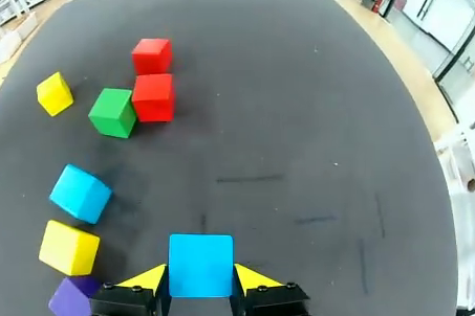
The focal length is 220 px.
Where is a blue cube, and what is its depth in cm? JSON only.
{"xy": [199, 257], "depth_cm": 9.8}
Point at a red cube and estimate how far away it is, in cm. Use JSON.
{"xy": [153, 97], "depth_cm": 15.8}
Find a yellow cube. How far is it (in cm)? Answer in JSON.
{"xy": [69, 247], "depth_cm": 11.8}
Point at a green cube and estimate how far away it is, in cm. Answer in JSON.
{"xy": [111, 115], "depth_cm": 15.3}
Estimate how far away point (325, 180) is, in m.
0.169
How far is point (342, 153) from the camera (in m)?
0.178
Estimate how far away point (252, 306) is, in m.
0.068
